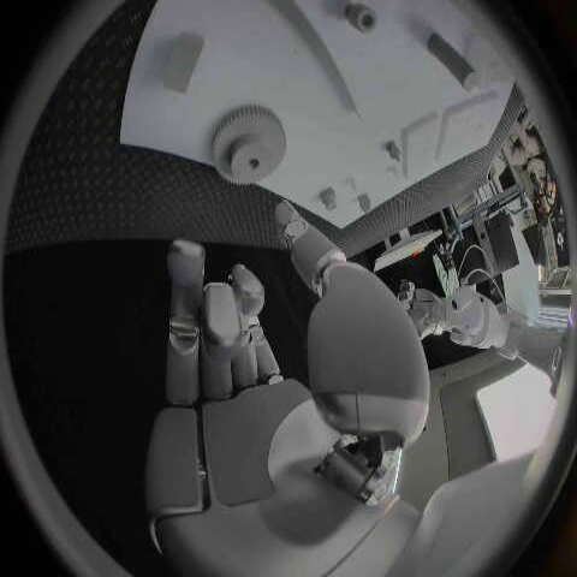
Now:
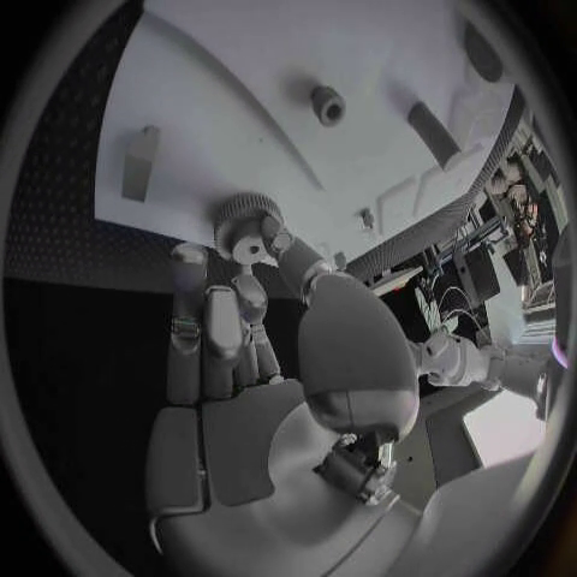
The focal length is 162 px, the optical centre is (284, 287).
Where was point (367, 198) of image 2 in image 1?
[392, 131]
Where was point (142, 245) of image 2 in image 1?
[165, 176]
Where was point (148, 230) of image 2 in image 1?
[174, 153]
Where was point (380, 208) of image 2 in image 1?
[405, 142]
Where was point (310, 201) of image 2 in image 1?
[339, 124]
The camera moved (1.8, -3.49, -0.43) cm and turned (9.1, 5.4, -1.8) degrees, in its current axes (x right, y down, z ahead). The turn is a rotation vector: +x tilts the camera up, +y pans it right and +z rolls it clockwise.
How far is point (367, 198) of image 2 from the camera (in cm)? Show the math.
In image 1: (392, 131)
Lens distortion: too large to triangulate
Depth by eye ≈ 15.6 cm
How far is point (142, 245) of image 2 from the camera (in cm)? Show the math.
In image 1: (165, 176)
Lens distortion: too large to triangulate
Depth by eye ≈ 11.5 cm
